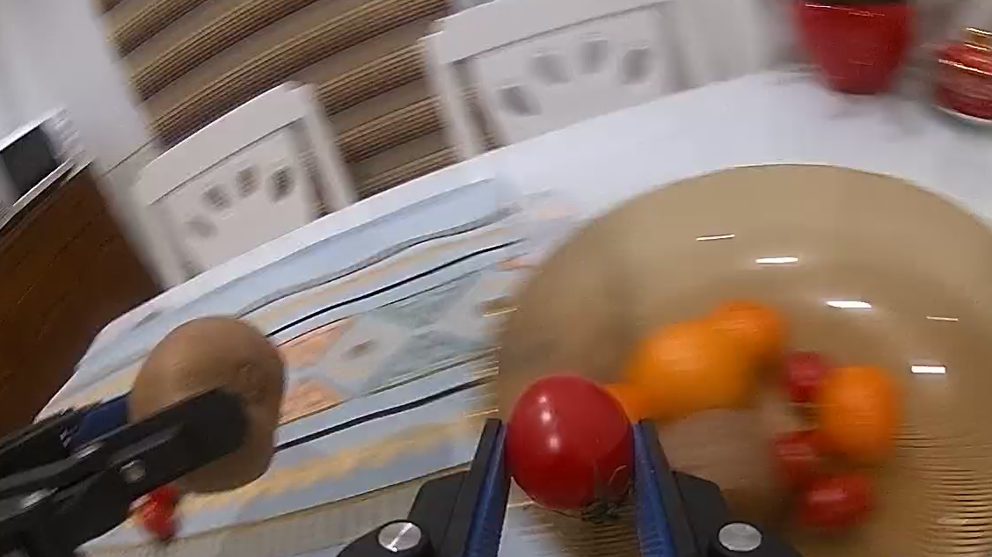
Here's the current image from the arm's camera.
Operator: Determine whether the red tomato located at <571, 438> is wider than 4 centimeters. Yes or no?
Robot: No.
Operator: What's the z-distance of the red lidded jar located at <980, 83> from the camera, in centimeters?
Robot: ~38.2 centimeters.
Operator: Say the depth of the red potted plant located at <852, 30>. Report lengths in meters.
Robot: ~0.469 meters.
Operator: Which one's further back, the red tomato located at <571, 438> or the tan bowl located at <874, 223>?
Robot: The tan bowl.
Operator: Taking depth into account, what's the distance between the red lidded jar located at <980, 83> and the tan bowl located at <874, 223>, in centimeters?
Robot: ~29.7 centimeters.
